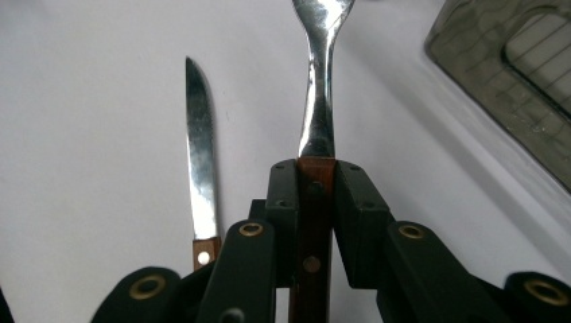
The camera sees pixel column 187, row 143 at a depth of 6.5 inches.
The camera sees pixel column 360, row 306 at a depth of 5.4 inches.
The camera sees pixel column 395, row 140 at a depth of 6.0 inches.
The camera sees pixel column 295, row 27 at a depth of 6.9 inches.
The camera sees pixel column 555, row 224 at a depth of 5.3 inches.
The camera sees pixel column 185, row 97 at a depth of 6.8 inches.
